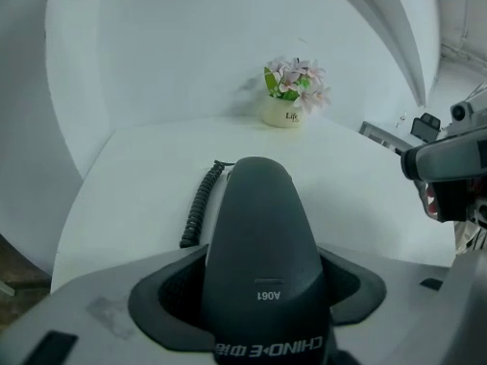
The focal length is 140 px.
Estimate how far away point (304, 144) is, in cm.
32.2
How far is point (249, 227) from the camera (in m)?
0.084
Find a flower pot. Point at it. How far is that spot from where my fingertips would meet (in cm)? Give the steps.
Where the fingertips would meet: at (266, 241), depth ≈ 11.0 cm
Flower pot: at (279, 112), depth ≈ 36.6 cm
Ahead = object depth − fingertip depth = 36.6 − 11.0 = 25.6 cm
Right of the fingertips ≈ 5.1 cm
Down from the fingertips ≈ -21.8 cm
Distance = √(ahead² + right² + down²) = √(25.6² + 5.1² + (-21.8)²) = 34.0 cm
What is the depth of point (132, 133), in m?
0.268
